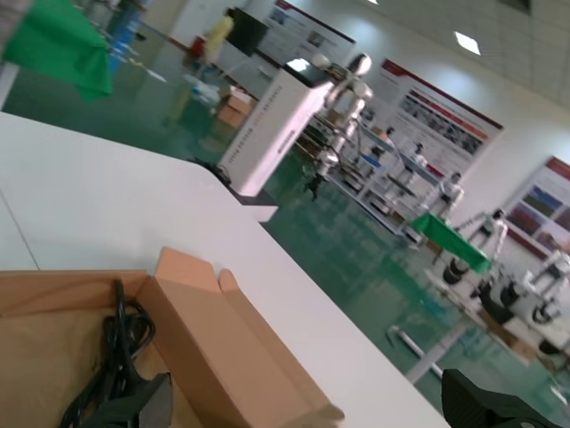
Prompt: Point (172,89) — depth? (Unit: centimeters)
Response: 454.8 cm.

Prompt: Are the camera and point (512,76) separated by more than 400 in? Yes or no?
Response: No.

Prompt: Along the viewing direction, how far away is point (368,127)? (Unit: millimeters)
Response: 5058 mm.

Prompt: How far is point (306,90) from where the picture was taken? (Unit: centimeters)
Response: 210.7 cm.

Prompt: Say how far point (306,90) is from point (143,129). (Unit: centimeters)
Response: 168.7 cm.

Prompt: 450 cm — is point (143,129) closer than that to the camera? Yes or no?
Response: Yes.

